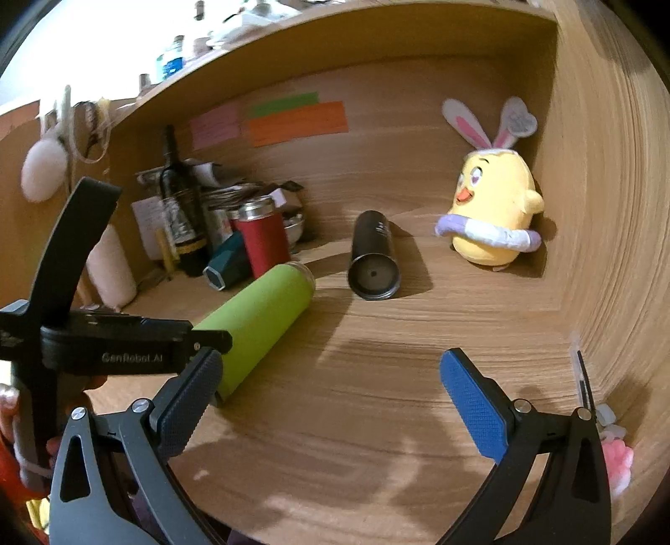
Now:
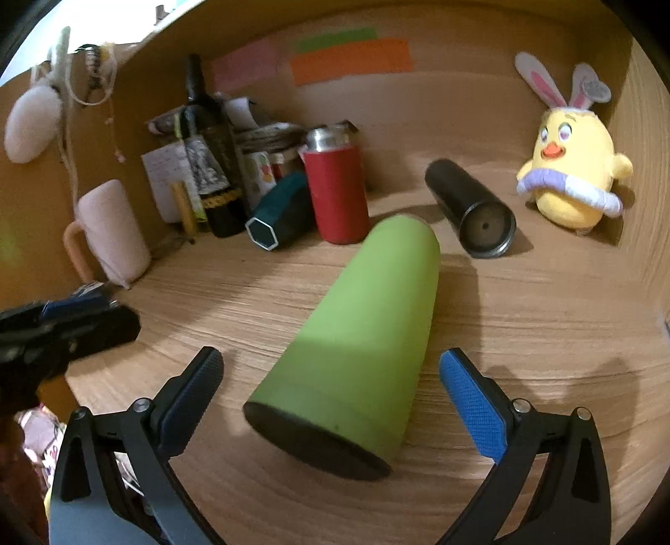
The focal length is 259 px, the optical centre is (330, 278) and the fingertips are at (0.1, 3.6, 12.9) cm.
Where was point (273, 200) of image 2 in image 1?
[222, 252]
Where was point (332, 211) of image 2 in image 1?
[261, 263]
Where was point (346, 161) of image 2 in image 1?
[267, 226]
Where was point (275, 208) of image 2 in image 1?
[223, 259]
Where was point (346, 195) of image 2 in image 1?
[271, 252]
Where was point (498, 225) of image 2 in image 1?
[387, 273]
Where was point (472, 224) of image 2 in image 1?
[361, 272]
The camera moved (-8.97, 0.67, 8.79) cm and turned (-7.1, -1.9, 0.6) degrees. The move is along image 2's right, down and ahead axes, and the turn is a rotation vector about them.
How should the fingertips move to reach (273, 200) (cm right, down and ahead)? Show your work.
In image 1: (222, 252)
Lens distortion: too large to triangulate
Estimated depth ≈ 28.9 cm
Right of the camera ≈ -6.6 cm
Down from the camera ≈ -9.2 cm
From the fingertips = (right, down, depth) - fingertips = (-6.6, -9.2, 28.9) - (0.1, 3.6, 12.9) = (-6.7, -12.8, 16.0) cm
Between the fingers? no
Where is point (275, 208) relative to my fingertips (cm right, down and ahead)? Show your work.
In image 1: (223, 259)
Lens distortion: too large to triangulate
Estimated depth ≈ 28.2 cm
Right of the camera ≈ -6.2 cm
Down from the camera ≈ -8.0 cm
From the fingertips = (right, down, depth) - fingertips = (-6.2, -8.0, 28.2) - (0.1, 3.6, 12.9) = (-6.3, -11.6, 15.3) cm
Between the fingers? no
